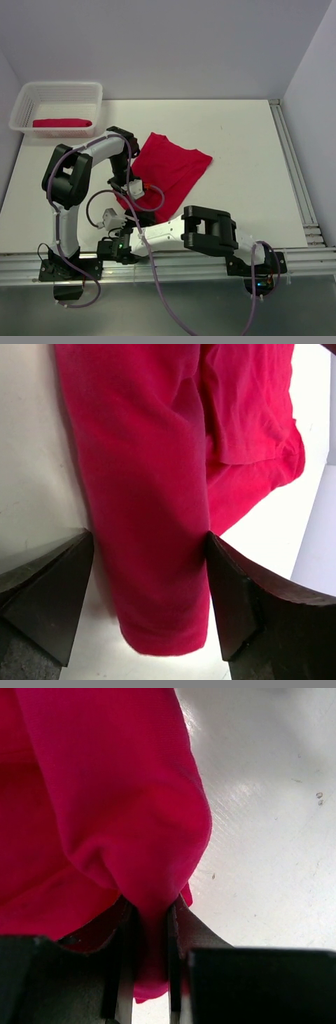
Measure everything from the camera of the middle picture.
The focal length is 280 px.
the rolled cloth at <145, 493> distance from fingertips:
3.6cm
